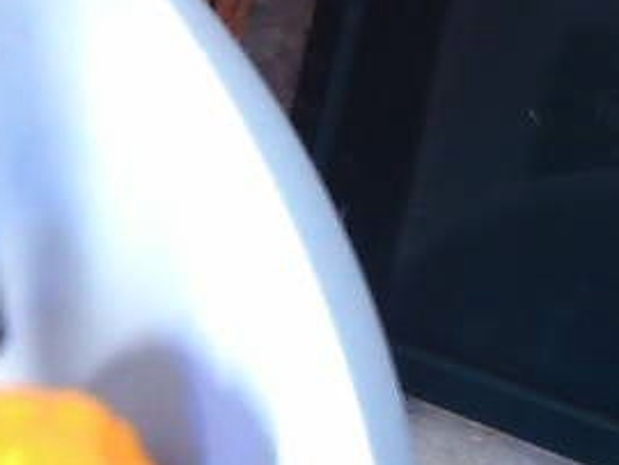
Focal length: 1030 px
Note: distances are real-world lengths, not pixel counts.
range the point at (340, 33) to the point at (617, 312) - 112 millimeters
camera depth of the point at (484, 285) - 240 millimeters
3D distance between the point at (370, 143) and the point at (257, 305) - 145 millimeters
depth order the point at (257, 305) vs the point at (340, 33) - farther - the point at (340, 33)
farther of the point at (370, 143) and the point at (551, 127) - the point at (370, 143)
depth of the point at (617, 312) - 216 millimeters
estimated depth of the point at (434, 374) - 244 millimeters
